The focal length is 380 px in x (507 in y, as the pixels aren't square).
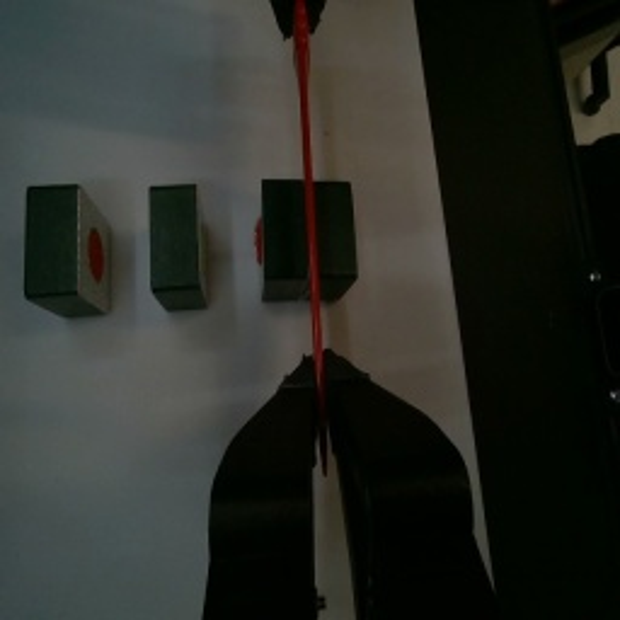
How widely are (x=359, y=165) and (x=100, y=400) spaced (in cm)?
14.4

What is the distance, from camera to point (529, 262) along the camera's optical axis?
7.57 inches

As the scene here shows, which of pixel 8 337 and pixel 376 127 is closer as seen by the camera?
pixel 8 337

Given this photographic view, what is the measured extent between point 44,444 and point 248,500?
0.401 feet

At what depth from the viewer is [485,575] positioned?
67 millimetres

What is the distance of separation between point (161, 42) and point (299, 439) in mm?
177

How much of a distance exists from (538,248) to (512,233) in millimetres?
15

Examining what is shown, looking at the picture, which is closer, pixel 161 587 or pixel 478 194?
pixel 161 587

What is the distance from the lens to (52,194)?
130mm

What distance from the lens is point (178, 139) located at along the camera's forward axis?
179 mm

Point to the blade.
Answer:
(311, 238)

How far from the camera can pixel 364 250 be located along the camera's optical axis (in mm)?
181

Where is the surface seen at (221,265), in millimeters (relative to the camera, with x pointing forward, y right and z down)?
(170, -41, -16)

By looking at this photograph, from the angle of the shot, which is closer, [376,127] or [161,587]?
[161,587]

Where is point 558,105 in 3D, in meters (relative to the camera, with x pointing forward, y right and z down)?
(0.213, 0.142, -0.089)

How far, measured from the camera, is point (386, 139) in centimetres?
19.4

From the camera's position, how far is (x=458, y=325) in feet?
0.594

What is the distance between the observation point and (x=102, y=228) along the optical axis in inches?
6.05
